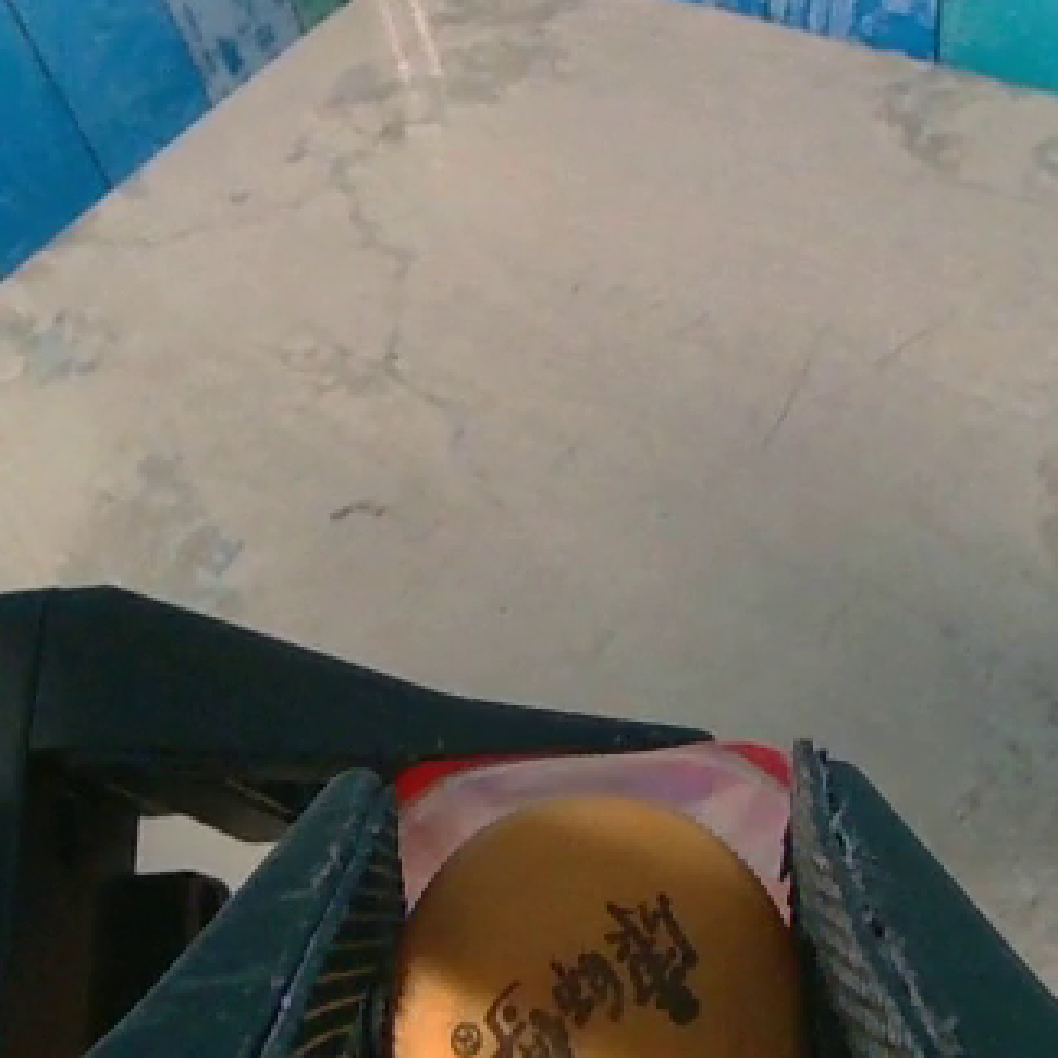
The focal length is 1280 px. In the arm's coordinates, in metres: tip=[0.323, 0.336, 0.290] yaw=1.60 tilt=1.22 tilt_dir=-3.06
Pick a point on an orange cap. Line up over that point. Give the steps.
Orange cap: at (595, 1013)
Where the gripper would land: (598, 836)
Offset right in the image ~ 0.003 m
Offset up in the image ~ -0.017 m
Image right, in the arm's axes = (cos(yaw), sin(yaw)) = (cos(1.60), sin(1.60)) = (-0.029, 1.000)
Image up, in the arm's axes = (-sin(yaw), cos(yaw)) = (-1.000, -0.029)
Move = offset right * image right + offset up * image up = 0.003 * (-0.029, 1.000) + (-0.017) * (-1.000, -0.029) = (0.017, 0.003) m
New position = tip + move = (0.323, 0.336) + (0.017, 0.003) = (0.340, 0.339) m
Distance to move = sqrt(0.017**2 + 0.003**2) = 0.017 m
Lined up already (within 0.02 m)? 0.017 < 0.02, so yes
